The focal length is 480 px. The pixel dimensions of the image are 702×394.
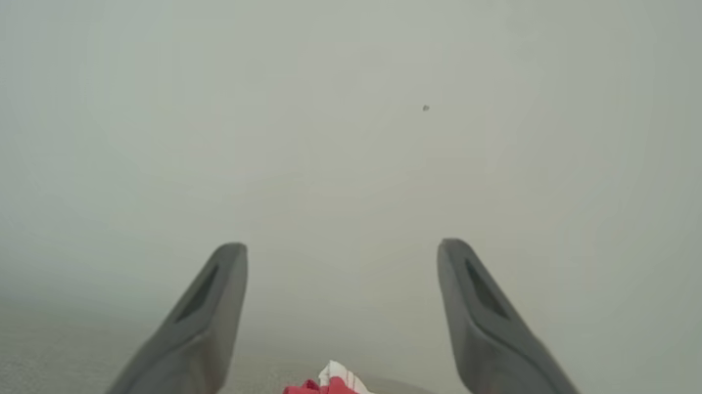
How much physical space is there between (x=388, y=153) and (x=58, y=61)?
0.948 ft

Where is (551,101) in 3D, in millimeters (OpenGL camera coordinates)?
(177, 84, -425)

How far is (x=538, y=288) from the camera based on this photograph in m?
0.50

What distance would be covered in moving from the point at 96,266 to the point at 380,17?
0.36 metres

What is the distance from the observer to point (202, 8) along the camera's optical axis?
397 millimetres

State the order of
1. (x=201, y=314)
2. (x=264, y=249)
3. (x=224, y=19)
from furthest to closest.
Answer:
1. (x=264, y=249)
2. (x=224, y=19)
3. (x=201, y=314)

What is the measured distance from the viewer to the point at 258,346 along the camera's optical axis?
52.1 cm

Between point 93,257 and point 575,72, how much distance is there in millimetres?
484

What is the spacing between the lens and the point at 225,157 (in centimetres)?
44.3

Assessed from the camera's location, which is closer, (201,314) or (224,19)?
(201,314)

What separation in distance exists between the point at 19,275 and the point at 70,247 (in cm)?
6.9

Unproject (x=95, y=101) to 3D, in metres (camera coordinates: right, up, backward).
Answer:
(-0.219, 0.082, -0.424)

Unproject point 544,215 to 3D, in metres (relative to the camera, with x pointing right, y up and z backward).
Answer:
(0.192, -0.018, -0.466)

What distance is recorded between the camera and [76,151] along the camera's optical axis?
44.0 centimetres

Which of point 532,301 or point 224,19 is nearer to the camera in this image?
point 224,19

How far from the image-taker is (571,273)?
0.49 m

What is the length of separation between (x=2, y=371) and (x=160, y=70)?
255 mm

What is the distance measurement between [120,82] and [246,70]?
107 millimetres

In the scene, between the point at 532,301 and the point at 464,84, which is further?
the point at 532,301

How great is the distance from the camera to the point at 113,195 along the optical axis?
0.46 m

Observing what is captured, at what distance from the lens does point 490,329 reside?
8.2 cm

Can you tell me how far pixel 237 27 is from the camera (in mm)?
403

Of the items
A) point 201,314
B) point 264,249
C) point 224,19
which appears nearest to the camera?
point 201,314
